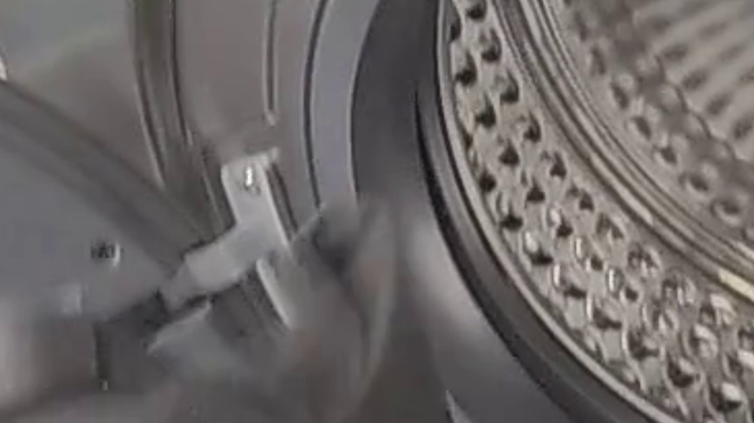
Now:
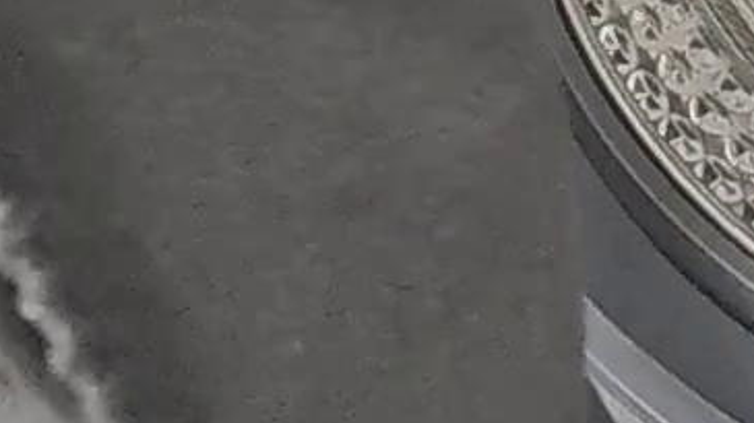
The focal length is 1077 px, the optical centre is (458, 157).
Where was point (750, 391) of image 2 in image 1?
out of view
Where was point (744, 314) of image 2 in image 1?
out of view
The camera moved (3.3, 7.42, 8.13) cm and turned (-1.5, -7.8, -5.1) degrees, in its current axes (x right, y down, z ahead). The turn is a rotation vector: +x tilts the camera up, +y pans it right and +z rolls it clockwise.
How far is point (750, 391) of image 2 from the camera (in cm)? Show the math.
In image 1: out of view, so can't triangulate
Estimated depth ≈ 30.0 cm
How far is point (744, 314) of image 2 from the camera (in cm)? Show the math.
In image 1: out of view, so can't triangulate
Estimated depth ≈ 33.1 cm
